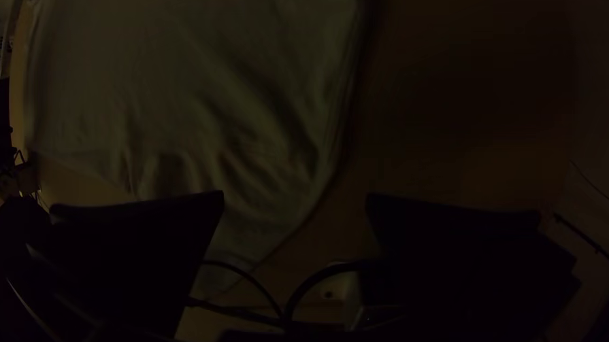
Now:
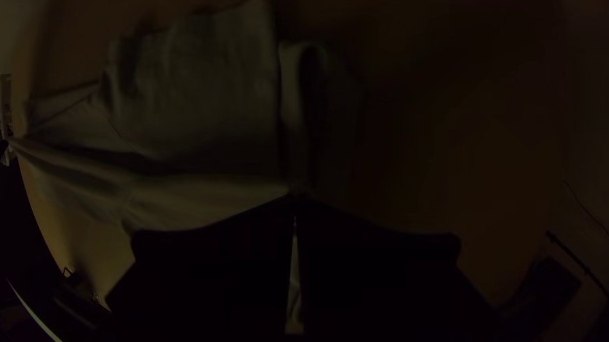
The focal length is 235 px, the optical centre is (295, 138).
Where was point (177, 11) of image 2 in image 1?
out of view
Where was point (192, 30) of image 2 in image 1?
out of view
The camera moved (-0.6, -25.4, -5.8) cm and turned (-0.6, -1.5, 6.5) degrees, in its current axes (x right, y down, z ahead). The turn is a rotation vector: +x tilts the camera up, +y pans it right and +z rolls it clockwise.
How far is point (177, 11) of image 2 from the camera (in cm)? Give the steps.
In image 1: out of view, so can't triangulate
Depth ≈ 16.3 cm
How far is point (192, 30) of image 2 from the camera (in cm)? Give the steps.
In image 1: out of view, so can't triangulate
Depth ≈ 16.4 cm
